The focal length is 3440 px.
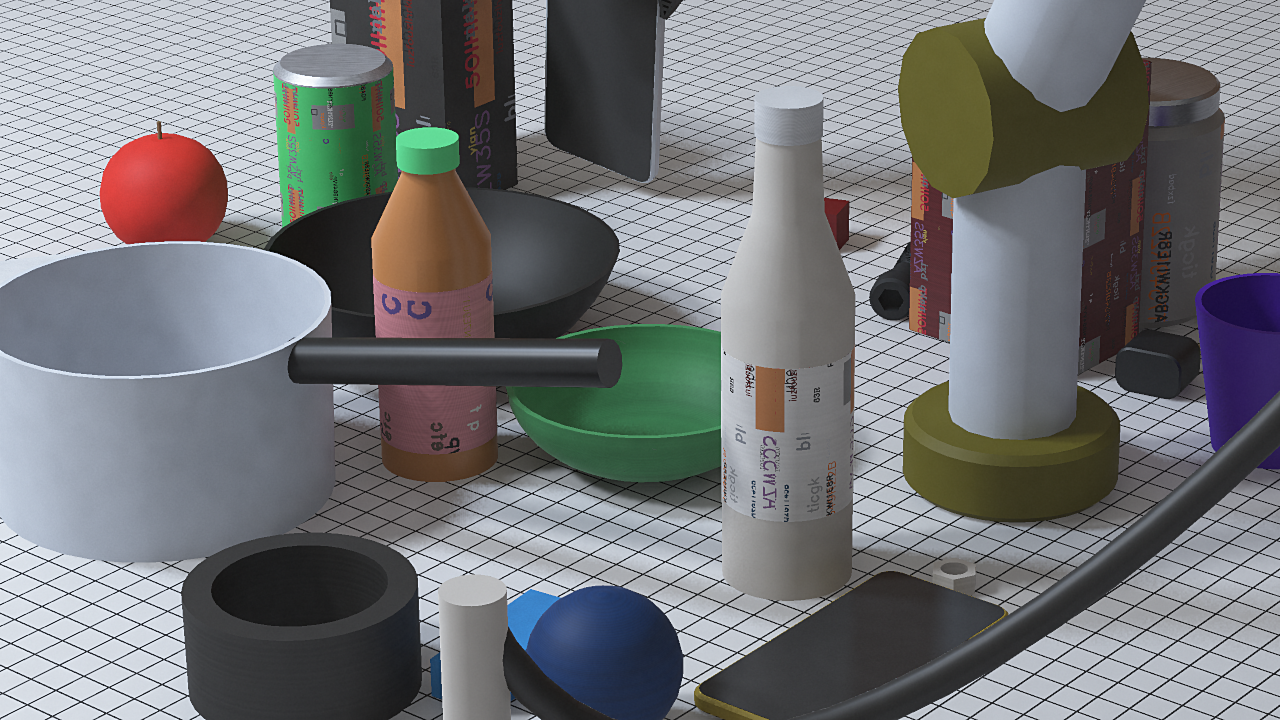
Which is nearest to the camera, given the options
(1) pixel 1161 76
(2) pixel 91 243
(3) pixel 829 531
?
(3) pixel 829 531

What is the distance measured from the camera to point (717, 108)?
2179 mm

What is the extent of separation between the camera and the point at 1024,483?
1620 millimetres

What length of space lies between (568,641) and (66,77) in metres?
0.957

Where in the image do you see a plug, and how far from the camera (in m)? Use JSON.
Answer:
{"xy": [1157, 364], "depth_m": 1.754}

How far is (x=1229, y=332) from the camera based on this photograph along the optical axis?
5.423ft

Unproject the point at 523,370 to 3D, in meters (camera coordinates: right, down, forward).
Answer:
(-0.052, 0.005, 1.535)

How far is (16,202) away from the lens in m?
2.042

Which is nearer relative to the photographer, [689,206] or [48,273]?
[48,273]

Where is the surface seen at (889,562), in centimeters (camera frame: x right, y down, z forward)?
(11.6, 9.4, 159.6)

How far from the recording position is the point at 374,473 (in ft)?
5.550

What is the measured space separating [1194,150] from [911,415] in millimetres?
253

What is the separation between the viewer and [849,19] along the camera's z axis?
7.683 feet

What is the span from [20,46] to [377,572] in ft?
3.015

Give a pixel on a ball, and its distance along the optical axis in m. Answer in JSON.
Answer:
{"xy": [610, 652], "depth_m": 1.407}

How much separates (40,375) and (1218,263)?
0.697m

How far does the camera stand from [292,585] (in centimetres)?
152.0

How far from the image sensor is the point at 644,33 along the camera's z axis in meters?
1.954

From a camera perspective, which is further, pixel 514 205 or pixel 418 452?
pixel 514 205
